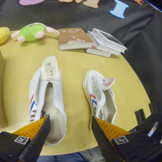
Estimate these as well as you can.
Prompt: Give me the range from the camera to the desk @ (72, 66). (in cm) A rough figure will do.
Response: roughly 34 centimetres

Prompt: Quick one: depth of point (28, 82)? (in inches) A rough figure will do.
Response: roughly 9 inches

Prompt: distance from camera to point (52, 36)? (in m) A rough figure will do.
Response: roughly 0.46 metres

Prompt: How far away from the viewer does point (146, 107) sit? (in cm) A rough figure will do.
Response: roughly 36 centimetres

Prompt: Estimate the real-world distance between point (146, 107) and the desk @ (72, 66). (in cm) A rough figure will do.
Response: roughly 46 centimetres

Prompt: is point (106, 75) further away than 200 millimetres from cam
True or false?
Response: true

